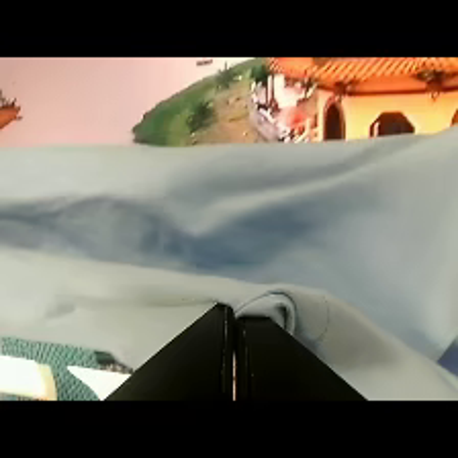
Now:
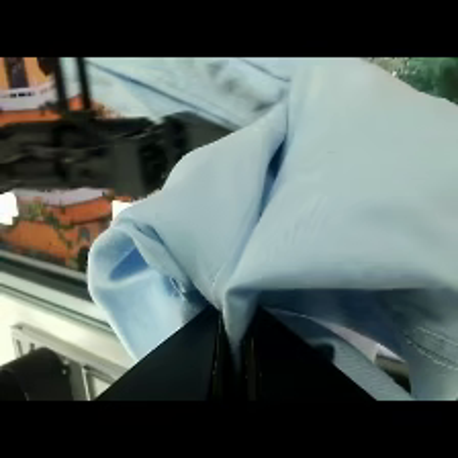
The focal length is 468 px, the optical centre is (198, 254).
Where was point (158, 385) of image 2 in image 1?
on the gripper
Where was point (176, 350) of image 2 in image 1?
on the gripper
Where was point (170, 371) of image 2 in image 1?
on the gripper
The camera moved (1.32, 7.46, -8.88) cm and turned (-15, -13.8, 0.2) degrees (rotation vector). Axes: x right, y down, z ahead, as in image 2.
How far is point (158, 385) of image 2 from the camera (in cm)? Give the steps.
Match in image 1: it moves with the camera, so can't triangulate
Depth by eye ≈ 10.8 cm
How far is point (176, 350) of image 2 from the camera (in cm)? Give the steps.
Match in image 1: it moves with the camera, so can't triangulate
Depth by eye ≈ 12.8 cm
